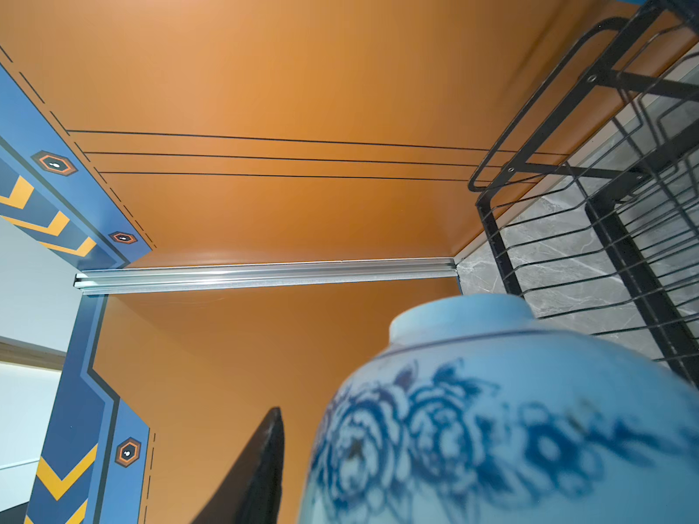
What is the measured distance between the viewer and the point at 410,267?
2.777 ft

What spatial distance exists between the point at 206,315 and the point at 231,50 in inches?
22.40

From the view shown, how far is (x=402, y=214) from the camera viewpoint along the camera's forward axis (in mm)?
630

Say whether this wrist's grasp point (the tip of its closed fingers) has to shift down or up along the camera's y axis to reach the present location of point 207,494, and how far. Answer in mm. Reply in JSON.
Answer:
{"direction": "down", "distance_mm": 378}

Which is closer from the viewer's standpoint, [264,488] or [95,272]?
[264,488]

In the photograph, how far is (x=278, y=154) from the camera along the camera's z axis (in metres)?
0.433

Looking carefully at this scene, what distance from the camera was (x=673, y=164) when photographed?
1.161ft

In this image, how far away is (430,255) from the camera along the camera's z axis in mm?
845

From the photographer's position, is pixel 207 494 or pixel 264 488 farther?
pixel 207 494

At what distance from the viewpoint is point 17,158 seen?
1.227 ft

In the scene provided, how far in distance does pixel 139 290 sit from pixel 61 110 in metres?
0.456

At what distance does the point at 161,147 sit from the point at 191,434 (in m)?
0.534

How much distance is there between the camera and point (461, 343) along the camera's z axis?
0.237 feet

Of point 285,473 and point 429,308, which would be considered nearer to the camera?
point 429,308

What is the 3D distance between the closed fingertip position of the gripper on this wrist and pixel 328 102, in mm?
363

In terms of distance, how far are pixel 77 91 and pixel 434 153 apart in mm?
473

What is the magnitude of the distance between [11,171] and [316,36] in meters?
0.460

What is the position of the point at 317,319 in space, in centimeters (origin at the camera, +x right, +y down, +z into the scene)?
(-8.3, 13.8, 75.9)

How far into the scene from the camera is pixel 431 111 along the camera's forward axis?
405mm

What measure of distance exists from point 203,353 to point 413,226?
0.558 meters

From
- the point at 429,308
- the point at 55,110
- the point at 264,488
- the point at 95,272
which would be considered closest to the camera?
the point at 264,488

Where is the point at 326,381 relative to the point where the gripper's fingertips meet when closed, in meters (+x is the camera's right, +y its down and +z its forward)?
(-0.053, 0.217, 0.610)

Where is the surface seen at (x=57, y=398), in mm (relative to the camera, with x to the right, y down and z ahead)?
(-591, 258, 582)

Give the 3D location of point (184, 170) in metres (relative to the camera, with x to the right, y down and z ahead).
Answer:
(-0.251, -0.130, 0.435)

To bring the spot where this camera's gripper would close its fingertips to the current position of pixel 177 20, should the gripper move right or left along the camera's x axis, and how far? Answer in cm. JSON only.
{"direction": "left", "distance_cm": 15.9}

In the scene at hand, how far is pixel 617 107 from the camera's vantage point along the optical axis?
0.445 meters

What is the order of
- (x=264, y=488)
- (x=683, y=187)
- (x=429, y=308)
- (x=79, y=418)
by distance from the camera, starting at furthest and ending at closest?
(x=79, y=418) → (x=683, y=187) → (x=429, y=308) → (x=264, y=488)
